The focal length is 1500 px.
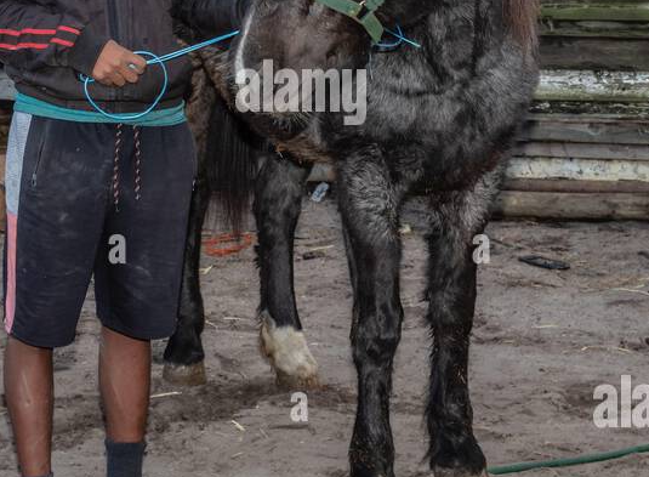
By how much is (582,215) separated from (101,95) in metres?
5.21

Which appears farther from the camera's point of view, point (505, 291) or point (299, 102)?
point (505, 291)

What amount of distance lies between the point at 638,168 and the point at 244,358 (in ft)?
11.4

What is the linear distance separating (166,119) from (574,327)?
3129 millimetres

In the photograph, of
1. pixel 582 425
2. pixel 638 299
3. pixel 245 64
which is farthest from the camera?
pixel 638 299

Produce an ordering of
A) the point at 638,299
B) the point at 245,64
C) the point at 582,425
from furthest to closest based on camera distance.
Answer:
1. the point at 638,299
2. the point at 582,425
3. the point at 245,64

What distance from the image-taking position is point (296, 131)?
4714mm

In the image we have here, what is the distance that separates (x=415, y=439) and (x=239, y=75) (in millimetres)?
1937

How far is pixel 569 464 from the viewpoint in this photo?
199 inches

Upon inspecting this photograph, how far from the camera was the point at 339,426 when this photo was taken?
5.50 m

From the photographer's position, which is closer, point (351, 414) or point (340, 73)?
point (340, 73)

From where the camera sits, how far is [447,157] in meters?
4.54

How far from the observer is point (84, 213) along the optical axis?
156 inches

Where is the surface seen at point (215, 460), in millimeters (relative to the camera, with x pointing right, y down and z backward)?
(-377, 762, -5202)

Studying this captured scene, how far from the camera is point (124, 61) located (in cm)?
378

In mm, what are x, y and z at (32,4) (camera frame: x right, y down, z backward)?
(-768, -615, -3890)

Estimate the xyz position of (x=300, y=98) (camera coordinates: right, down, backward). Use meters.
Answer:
(-0.07, -0.39, -4.16)

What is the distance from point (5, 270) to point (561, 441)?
87.4 inches

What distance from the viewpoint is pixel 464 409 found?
4826mm

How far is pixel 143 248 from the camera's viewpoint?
4.10 meters

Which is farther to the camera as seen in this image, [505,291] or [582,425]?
[505,291]

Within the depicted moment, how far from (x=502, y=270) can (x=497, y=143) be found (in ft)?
10.2

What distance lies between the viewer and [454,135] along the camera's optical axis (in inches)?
178
